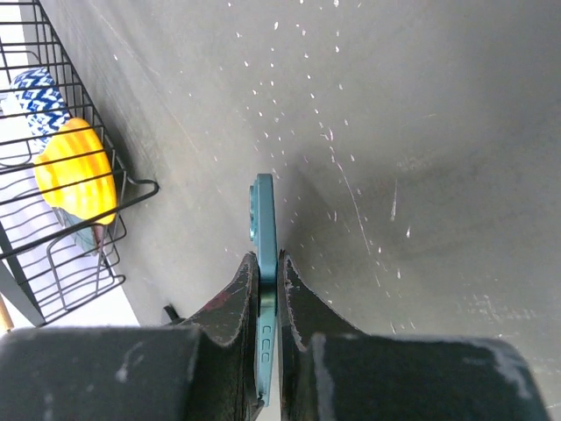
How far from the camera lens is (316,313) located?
8.4 cm

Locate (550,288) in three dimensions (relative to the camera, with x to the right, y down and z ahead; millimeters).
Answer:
(88, 25, 110)

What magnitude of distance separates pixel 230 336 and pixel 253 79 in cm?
15.2

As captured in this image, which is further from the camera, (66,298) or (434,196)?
(66,298)

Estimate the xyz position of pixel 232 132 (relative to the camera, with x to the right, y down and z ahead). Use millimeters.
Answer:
(-30, -51, 217)

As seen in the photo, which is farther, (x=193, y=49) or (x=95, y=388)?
(x=193, y=49)

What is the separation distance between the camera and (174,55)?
0.237 meters

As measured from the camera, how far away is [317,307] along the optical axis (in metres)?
0.089

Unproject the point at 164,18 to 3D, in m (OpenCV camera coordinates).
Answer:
(-0.079, -0.132, 0.232)

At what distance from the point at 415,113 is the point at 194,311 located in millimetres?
355

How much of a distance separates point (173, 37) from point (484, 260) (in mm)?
227

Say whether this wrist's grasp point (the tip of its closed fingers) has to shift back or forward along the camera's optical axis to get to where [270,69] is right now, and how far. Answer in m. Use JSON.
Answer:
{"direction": "forward", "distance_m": 0.023}

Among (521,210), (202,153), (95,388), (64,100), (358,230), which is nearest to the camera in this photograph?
(95,388)

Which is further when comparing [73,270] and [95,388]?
[73,270]

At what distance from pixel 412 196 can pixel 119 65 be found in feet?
0.996

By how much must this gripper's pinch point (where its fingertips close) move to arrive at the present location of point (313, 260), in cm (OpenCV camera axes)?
(2.3, 0.7, 5.0)

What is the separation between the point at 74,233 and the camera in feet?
1.842

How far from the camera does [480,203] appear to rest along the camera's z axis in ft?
0.386

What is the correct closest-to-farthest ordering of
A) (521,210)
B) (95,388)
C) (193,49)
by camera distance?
(95,388)
(521,210)
(193,49)

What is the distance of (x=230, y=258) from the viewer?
28.1cm

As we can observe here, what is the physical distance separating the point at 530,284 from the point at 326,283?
103mm

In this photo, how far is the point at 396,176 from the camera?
0.139 metres

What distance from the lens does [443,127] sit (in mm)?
118

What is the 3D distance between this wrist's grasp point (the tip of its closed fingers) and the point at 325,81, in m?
0.081

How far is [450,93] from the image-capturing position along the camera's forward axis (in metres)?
0.113

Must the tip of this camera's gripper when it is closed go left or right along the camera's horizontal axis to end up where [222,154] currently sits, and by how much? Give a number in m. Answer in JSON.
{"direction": "left", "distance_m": 0.036}

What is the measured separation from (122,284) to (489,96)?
75.9 cm
